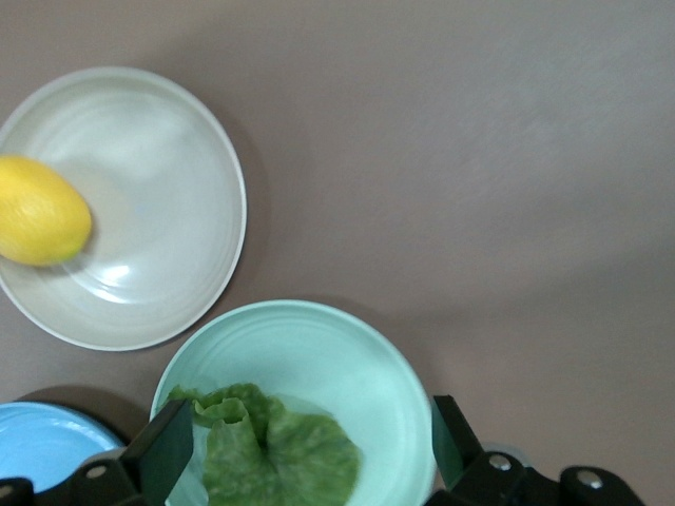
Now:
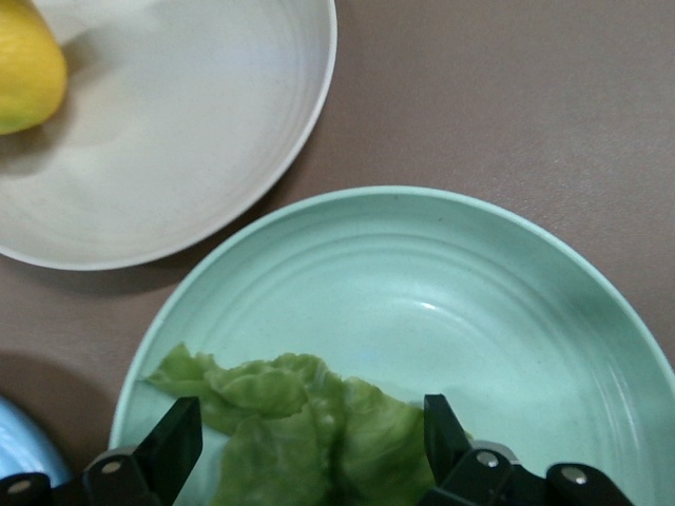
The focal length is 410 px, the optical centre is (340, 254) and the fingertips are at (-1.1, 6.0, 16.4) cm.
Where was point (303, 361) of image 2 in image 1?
[246, 387]
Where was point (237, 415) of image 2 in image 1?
[212, 420]
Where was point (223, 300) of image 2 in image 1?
[199, 358]
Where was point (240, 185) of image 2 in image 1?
[201, 284]
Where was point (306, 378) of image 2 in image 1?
[248, 396]
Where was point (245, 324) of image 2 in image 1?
[212, 367]
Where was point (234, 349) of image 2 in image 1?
[208, 381]
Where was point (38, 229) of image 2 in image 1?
[84, 319]
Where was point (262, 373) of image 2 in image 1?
[221, 403]
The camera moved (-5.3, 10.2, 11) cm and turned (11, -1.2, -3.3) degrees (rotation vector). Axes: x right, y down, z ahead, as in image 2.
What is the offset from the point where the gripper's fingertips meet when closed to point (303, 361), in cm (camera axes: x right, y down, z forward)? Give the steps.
Match in image 1: (246, 387)
Lens distortion: small
Without the rotation = (246, 387) rotated by (-11, 1.2, 3.3) degrees = (237, 474)
Disparity in y = 474 − 361 = 113 px
Pixels from centre = 474 − 254 = 220 px
Depth = (focal length × move down − pixels from centre × move ahead) ÷ disparity = (410 × 10.2 − 220 × 11) ÷ 113 = (4182 − 2420) ÷ 113 = 1762 ÷ 113 = 15.6 cm
Right of the camera = (x − centre x) × depth ÷ focal length = (303 − 340) × 15.6 ÷ 410 = -1.4 cm
Down from the camera = (y − centre y) × depth ÷ focal length = (361 − 254) × 15.6 ÷ 410 = 4.1 cm
Offset = (right, down, depth) − fingertips = (-1.4, 4.1, 15.6) − (-1.1, 6.0, 16.4) = (-0.3, -1.9, -0.8) cm
Between the fingers? no
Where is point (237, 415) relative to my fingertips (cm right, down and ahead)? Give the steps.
Match in image 1: (212, 420)
Lens distortion: small
Without the rotation = (212, 420) rotated by (-11, 1.2, 3.3) degrees = (196, 510)
Disparity in y = 510 − 415 = 95 px
Pixels from centre = 510 − 254 = 256 px
Depth = (focal length × move down − pixels from centre × move ahead) ÷ disparity = (410 × 10.2 − 256 × 11) ÷ 95 = (4182 − 2816) ÷ 95 = 1366 ÷ 95 = 14.4 cm
Right of the camera = (x − centre x) × depth ÷ focal length = (237 − 340) × 14.4 ÷ 410 = -3.6 cm
Down from the camera = (y − centre y) × depth ÷ focal length = (415 − 254) × 14.4 ÷ 410 = 5.7 cm
Offset = (right, down, depth) − fingertips = (-3.6, 5.7, 14.4) − (-1.1, 6.0, 16.4) = (-2.5, -0.3, -2.0) cm
Between the fingers? maybe
